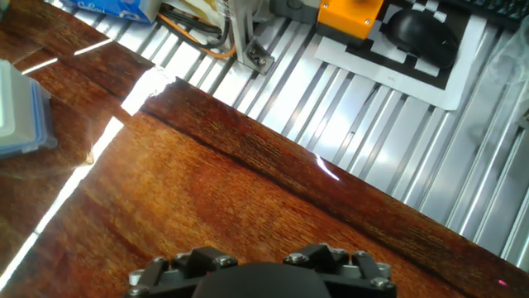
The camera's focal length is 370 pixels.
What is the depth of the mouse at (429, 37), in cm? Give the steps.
Real size ≈ 10.1 cm
Edges: (390, 18), (456, 51)
Size in pixels = √((456 − 390)² + (51 − 18)²) = 74 px
Depth = focal length × real size / size in pixels = 370 × 10.1 / 74 = 50.5 cm
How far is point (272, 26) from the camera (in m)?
0.552
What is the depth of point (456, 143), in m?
0.513
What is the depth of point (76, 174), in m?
0.496
